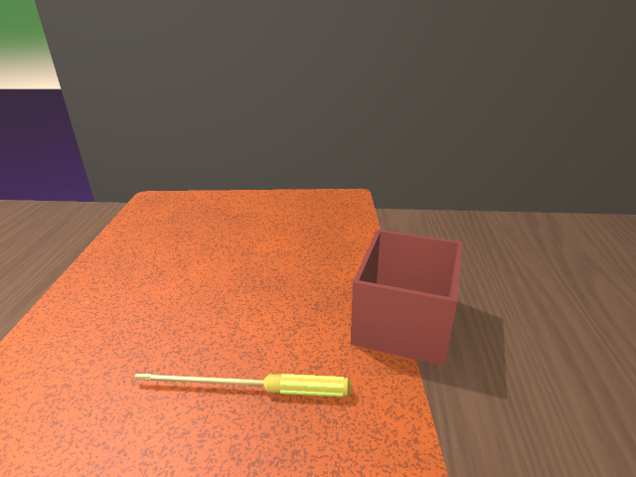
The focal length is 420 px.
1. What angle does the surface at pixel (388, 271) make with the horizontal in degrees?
about 90 deg
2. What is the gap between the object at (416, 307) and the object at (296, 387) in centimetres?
about 3 centimeters
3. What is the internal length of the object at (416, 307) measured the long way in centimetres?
about 6 centimeters
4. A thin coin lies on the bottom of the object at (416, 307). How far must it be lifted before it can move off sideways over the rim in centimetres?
about 5 centimeters
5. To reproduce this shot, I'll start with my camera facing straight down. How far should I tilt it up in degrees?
about 60 deg
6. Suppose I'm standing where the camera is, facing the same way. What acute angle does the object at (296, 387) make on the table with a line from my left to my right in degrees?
about 4 deg
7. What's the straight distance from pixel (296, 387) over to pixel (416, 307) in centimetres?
about 8 centimeters
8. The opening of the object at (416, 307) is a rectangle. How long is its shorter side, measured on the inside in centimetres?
about 6 centimeters
